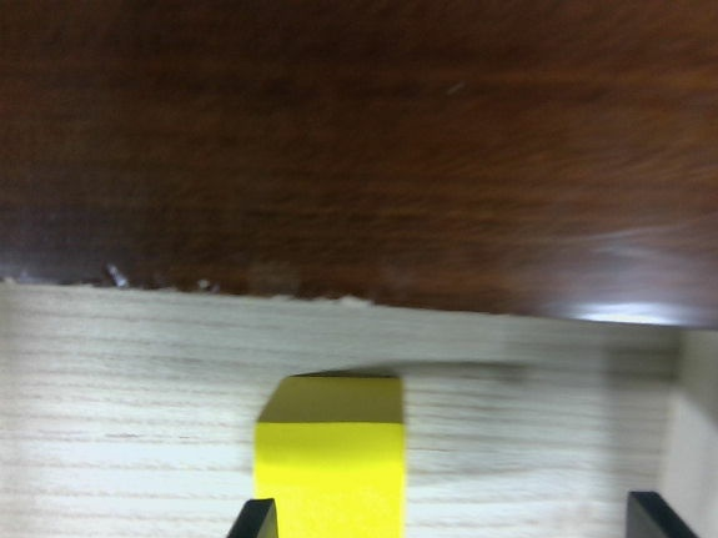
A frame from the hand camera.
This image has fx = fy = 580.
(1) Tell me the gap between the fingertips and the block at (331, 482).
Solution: 1.8 in
